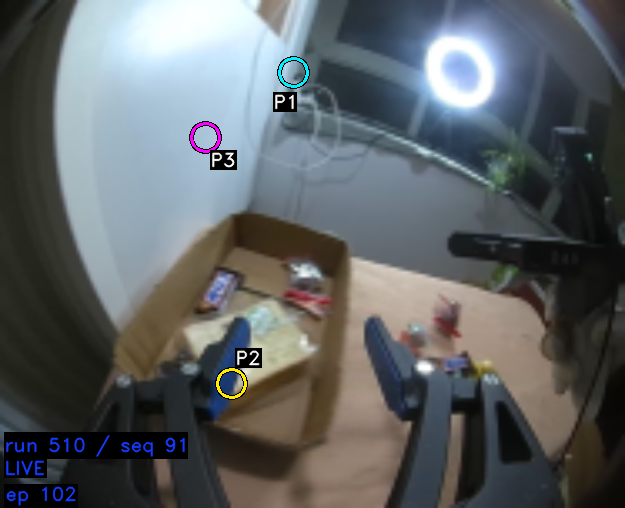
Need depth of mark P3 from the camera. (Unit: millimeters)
298 mm.
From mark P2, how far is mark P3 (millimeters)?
336 mm.
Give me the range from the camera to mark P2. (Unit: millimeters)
82 mm.
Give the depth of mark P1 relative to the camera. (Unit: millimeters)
666 mm.
